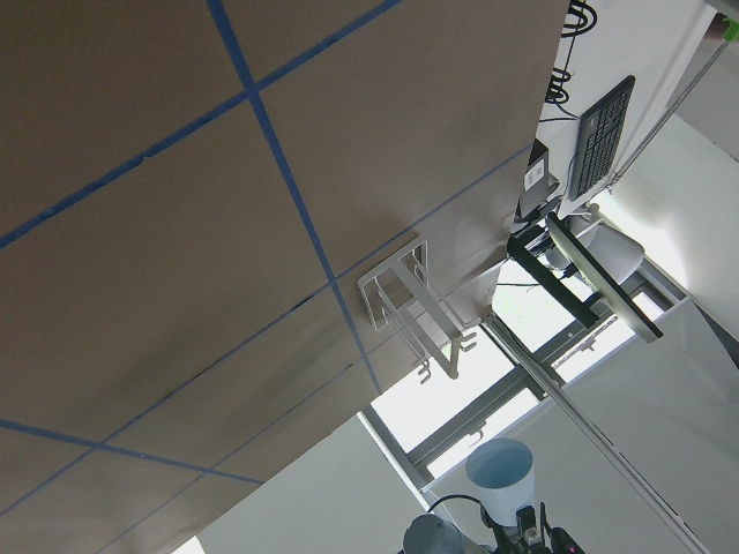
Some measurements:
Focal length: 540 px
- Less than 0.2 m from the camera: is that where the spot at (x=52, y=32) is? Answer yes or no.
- No
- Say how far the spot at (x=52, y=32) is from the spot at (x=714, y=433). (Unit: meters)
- ~3.134 m
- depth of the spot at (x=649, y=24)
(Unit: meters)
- ~1.047 m
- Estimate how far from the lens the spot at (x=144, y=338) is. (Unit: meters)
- ~0.619 m
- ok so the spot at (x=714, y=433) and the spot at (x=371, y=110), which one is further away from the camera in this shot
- The spot at (x=714, y=433)
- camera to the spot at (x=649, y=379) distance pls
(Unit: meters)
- ~2.762 m
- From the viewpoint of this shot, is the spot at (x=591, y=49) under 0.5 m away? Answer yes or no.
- No
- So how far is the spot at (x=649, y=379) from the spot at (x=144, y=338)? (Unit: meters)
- ~2.769 m
